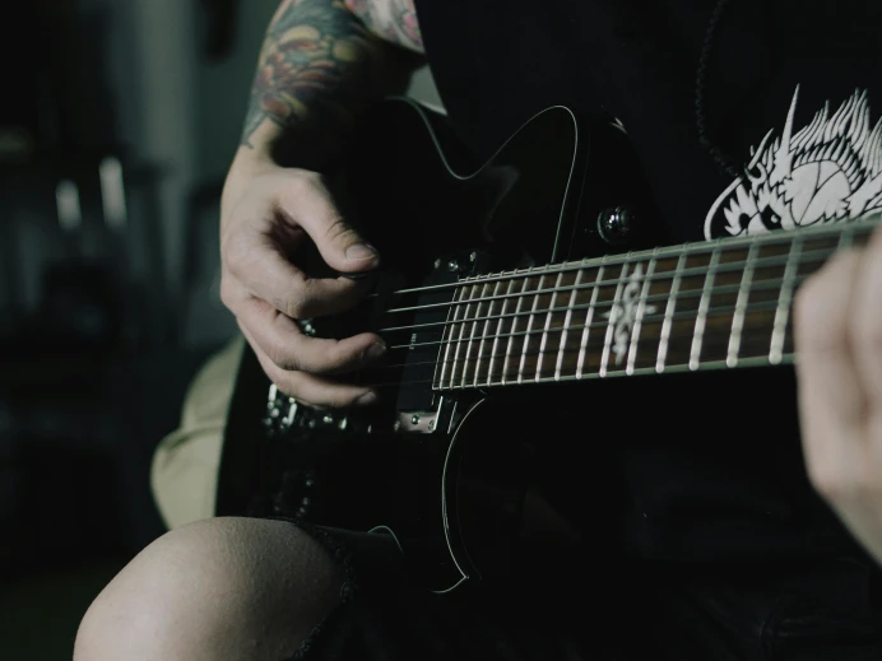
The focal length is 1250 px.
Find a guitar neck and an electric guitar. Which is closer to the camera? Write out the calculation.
Guitar neck: pixel (636, 312), depth: about 56.7 cm
Electric guitar: pixel (502, 339), depth: about 65.1 cm
Depths: 56.7 < 65.1
Answer: guitar neck
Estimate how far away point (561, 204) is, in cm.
69.1
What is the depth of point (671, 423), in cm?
67.4
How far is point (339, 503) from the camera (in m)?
0.79
